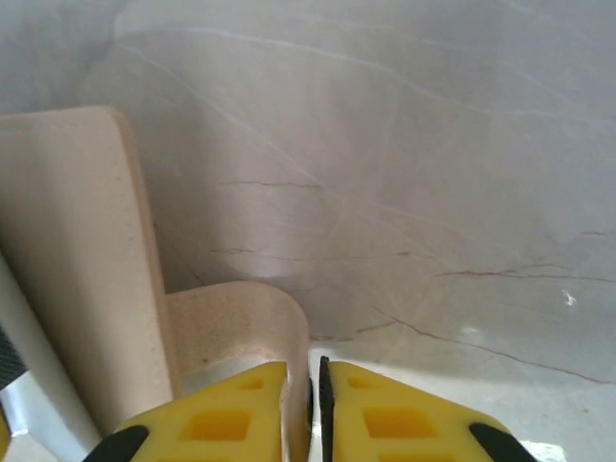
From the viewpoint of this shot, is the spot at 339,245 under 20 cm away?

Yes.

